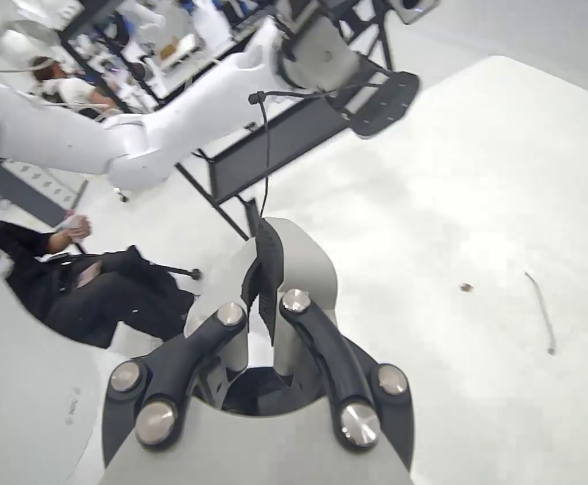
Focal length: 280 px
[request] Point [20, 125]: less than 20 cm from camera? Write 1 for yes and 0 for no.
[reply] 0
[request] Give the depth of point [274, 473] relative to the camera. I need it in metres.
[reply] approx. 0.058 m
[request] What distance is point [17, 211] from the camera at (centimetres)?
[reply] approx. 216.0 cm
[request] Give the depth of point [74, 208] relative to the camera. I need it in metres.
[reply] approx. 2.421 m
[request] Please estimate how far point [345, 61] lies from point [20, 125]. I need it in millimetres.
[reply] approx. 390 mm
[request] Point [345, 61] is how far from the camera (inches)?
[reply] approx. 9.1 in
